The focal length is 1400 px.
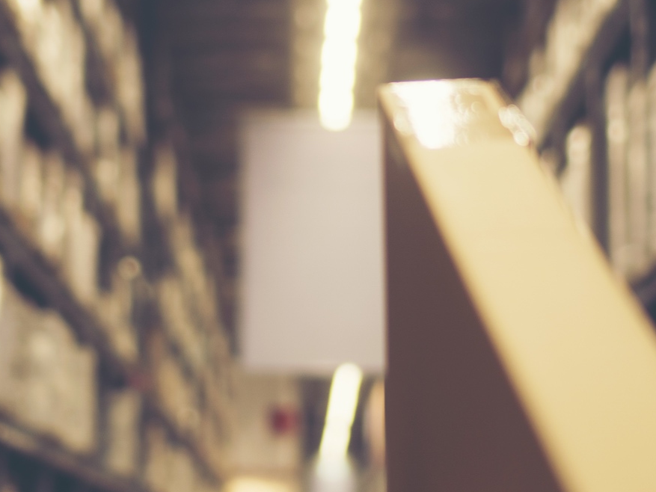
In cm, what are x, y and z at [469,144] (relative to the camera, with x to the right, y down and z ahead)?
(15, -11, 148)

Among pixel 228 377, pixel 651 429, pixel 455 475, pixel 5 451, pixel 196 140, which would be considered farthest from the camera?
pixel 228 377

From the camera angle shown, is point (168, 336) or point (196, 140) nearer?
point (168, 336)

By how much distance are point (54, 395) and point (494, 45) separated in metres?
6.89

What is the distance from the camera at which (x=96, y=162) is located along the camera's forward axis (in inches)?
329

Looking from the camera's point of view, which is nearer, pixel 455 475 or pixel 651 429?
pixel 651 429

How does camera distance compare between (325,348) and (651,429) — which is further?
(325,348)

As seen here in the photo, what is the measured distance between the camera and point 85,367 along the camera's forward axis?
7614mm

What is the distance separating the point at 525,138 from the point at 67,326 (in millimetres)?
6179

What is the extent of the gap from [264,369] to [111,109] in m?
2.02

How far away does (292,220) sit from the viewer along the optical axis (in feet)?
32.5

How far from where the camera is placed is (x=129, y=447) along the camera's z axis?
9.31m

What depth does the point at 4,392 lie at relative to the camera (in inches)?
219

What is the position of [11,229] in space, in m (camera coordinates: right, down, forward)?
(-1.31, -0.07, 5.78)

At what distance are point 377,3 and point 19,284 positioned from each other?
204 inches

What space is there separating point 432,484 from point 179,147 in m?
12.4

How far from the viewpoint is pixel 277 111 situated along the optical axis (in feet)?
45.4

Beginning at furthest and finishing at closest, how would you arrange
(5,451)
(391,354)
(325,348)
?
(325,348)
(5,451)
(391,354)

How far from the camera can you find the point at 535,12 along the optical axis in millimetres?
10082

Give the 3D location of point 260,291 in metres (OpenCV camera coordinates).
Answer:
(-0.47, 0.32, 9.71)

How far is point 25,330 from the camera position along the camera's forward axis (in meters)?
6.10

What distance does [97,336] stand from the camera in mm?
8257

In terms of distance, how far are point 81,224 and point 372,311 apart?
2673 millimetres
